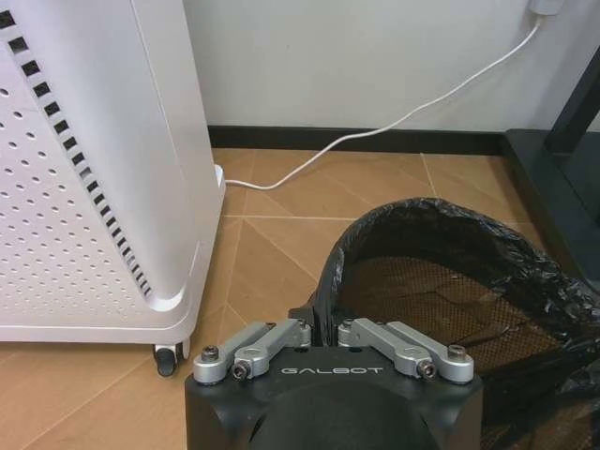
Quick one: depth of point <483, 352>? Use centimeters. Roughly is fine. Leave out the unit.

30

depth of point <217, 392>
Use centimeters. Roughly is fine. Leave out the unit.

12

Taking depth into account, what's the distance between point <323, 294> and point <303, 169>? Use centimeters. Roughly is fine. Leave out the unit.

68

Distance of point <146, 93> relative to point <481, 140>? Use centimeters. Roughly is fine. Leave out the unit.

78

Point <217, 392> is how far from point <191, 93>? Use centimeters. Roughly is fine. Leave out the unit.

45

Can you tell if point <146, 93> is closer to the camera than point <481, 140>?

yes

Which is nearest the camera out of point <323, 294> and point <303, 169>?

point <323, 294>

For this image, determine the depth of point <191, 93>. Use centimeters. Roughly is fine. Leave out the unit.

49

